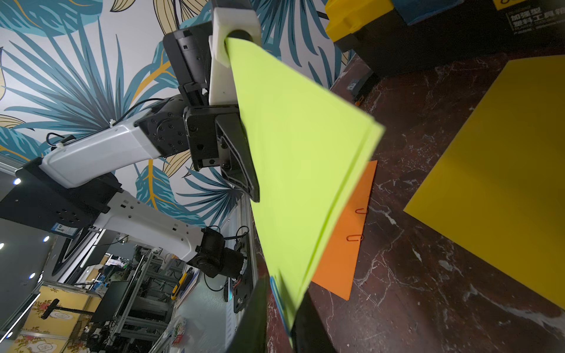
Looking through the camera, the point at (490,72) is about 255 millimetres away.
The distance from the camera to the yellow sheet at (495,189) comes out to 204 millimetres.
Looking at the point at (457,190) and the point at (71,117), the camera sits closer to the point at (457,190).
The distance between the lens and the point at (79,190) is 333 millimetres.
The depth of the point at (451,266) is 206 millimetres.
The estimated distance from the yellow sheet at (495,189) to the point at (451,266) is 86 millimetres.
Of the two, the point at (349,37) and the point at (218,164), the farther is the point at (349,37).
